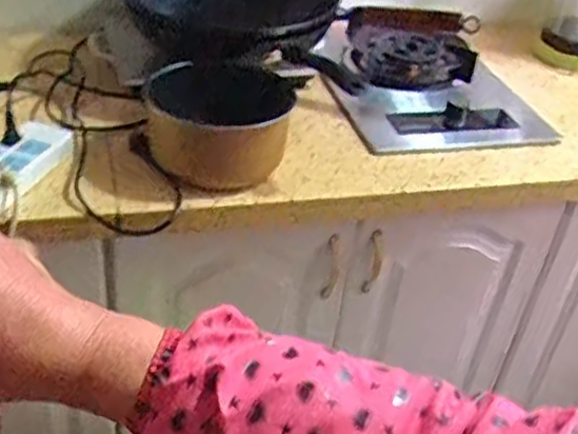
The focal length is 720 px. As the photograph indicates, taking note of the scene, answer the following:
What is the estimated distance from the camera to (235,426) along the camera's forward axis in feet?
1.061

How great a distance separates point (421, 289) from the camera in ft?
4.000

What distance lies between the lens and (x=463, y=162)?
1.064 meters

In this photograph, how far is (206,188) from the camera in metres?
0.946

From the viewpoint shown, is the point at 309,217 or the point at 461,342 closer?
the point at 309,217

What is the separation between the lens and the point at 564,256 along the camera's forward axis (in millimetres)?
1315

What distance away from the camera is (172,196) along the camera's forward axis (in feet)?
3.089

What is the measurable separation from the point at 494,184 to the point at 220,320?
2.534 ft

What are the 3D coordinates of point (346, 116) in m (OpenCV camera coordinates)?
(0.090, -0.157, 1.128)

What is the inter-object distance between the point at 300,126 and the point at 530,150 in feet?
1.156

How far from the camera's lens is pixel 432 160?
106.0 cm

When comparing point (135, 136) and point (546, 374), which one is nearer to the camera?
point (135, 136)

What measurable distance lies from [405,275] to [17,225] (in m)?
0.611

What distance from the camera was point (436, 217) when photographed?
1.059 m

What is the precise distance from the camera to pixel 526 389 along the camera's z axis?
1.762m

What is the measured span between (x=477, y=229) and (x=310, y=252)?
27.6 cm

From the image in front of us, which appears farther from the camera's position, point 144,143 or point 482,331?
point 482,331

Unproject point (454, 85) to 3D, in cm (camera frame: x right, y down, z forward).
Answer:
(27.0, -21.4, 118.5)

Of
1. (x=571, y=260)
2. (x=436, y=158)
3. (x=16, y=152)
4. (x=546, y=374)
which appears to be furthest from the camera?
(x=546, y=374)

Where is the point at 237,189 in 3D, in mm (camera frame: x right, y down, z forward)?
(-68, -37, 951)

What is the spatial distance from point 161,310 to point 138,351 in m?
0.711

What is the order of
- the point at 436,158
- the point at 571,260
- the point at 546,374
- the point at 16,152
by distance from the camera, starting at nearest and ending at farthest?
the point at 16,152
the point at 436,158
the point at 571,260
the point at 546,374

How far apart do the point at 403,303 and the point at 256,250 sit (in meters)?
0.347
